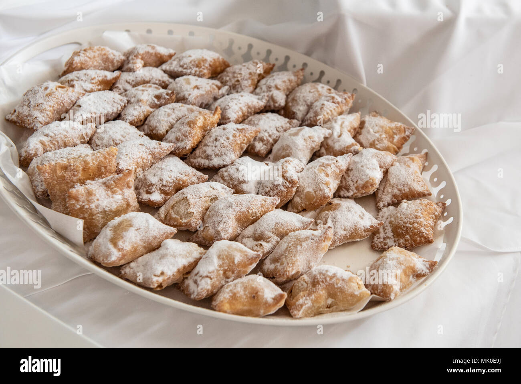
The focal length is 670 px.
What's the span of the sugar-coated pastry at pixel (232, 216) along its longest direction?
0.075 m

